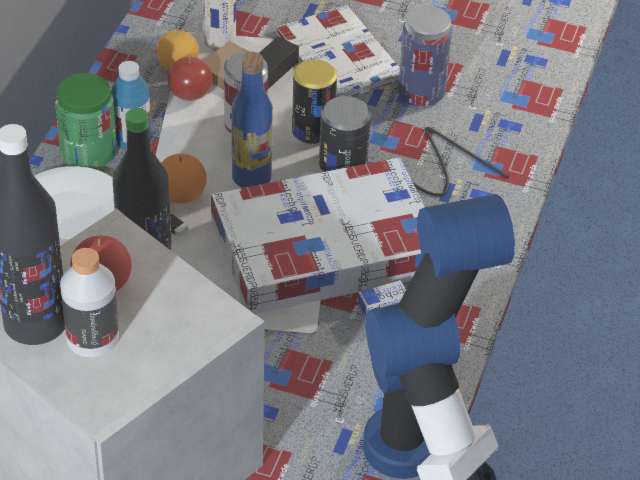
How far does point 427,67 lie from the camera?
2769mm

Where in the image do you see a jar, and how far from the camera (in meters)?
[424, 55], 2.752 meters

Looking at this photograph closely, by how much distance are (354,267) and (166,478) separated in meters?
0.489

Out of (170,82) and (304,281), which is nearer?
(304,281)

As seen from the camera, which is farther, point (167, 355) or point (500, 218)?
point (167, 355)

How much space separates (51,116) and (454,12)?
762 millimetres

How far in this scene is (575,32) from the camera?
2.972 metres

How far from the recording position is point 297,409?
2.406 meters

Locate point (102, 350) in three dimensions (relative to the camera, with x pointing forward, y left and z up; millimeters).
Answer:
(2085, 253, -128)

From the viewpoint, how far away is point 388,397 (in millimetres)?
2260

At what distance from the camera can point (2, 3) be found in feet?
9.510

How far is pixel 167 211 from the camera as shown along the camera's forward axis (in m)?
2.463

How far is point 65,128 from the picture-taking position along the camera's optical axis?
2.655 meters

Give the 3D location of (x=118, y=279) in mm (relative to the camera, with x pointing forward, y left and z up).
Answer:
(2122, 238, -47)

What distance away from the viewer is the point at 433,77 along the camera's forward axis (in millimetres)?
2787

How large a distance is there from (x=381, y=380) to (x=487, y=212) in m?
0.406

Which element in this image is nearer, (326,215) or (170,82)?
(326,215)

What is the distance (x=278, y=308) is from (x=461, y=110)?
51.2 centimetres
